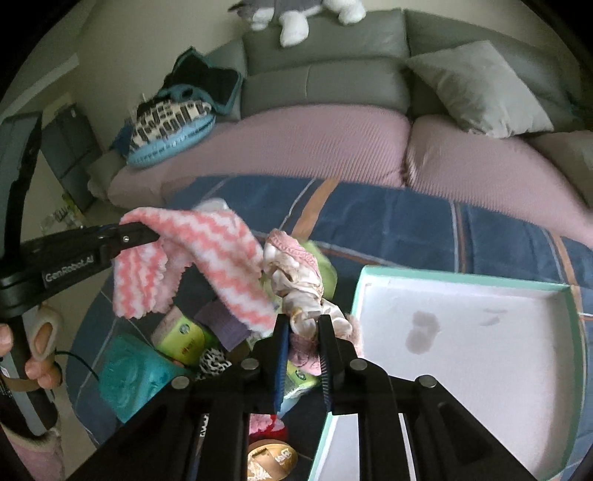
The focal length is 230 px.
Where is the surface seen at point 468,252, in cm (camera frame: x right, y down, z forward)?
(20.4, -1.1, 22.2)

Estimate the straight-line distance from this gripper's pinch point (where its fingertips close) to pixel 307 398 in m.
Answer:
0.095

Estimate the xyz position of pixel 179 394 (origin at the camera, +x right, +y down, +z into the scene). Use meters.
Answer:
(-0.040, 0.044, 0.058)

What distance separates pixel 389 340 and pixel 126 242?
22.9cm

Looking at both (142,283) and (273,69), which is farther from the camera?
(273,69)

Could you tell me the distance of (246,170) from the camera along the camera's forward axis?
481 millimetres

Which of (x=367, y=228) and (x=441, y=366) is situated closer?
(x=441, y=366)

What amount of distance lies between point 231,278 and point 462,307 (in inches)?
8.59

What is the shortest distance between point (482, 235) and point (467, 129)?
0.430 metres

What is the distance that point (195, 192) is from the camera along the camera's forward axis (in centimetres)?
44.1

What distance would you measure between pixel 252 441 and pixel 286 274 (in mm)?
139

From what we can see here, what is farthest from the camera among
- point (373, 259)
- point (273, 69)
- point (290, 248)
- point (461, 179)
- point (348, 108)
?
point (273, 69)

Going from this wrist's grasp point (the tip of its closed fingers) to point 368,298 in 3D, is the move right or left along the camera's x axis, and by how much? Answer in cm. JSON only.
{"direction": "right", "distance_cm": 6.8}

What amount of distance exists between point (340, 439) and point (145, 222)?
22.9cm

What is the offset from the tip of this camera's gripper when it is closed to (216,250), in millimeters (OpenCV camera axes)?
(-60, -44, 23)

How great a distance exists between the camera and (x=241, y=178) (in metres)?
0.439

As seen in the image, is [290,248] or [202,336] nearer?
[290,248]

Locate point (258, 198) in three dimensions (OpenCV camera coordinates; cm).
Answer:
(-7.1, -10.7, 37.1)

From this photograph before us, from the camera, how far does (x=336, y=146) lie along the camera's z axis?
0.462 metres

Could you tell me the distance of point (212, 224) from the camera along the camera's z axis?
0.507ft

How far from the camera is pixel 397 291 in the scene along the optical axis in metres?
0.218

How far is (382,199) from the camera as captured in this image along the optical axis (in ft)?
1.010

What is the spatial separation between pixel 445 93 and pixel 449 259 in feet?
1.985

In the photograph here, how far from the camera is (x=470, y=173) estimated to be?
32.2 cm

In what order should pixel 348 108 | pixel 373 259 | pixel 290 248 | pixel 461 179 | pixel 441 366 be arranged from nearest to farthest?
1. pixel 290 248
2. pixel 441 366
3. pixel 373 259
4. pixel 461 179
5. pixel 348 108

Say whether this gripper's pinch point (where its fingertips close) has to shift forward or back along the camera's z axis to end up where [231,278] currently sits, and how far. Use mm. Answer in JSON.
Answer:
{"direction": "forward", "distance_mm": 22}

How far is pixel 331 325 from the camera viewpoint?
10.3 cm
